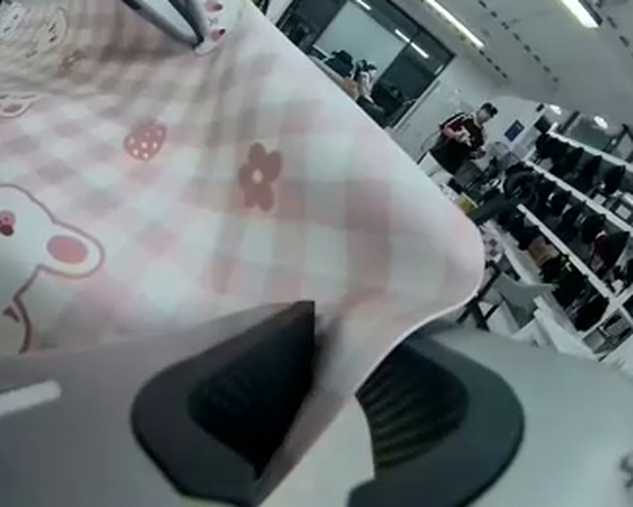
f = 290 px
[request] Distance of the spot at pixel (385, 51) from the lens? Measure in cm. Roughly is fine. Don't use digits.
[reply] four hundred thirty-eight centimetres
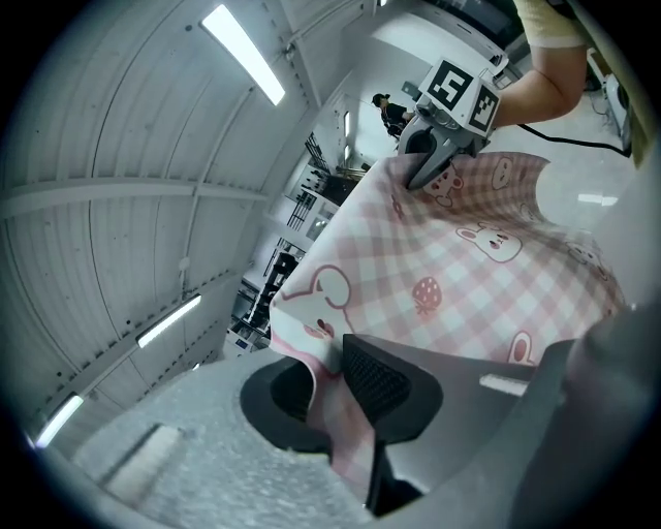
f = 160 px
[request] Distance of the spot at pixel (232, 235) from the lens? Measure in cm. Roughly is fine. Don't use digits.
[reply] two hundred sixty-three centimetres
